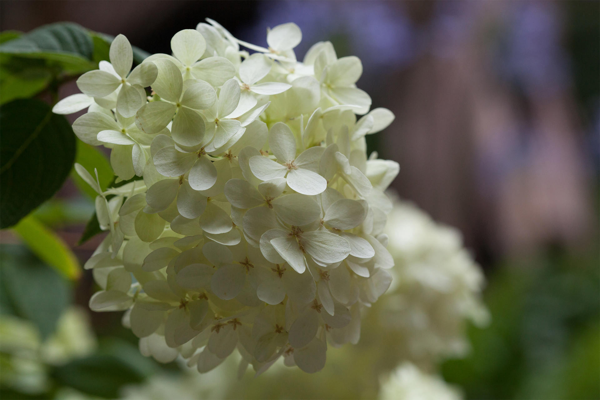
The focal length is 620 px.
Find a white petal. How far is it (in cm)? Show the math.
Location: (296, 208)
Opposite edges: (272, 205), (320, 212)
Size in pixels = √((320 − 272)² + (212 − 205)²) = 49 px
Real size ≈ 2.1 cm
Distance = focal length × real size ÷ size in pixels = 620 × 2.1 ÷ 49 = 26.6 cm
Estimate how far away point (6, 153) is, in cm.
36.3
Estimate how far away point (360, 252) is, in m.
0.279
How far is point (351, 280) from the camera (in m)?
0.296
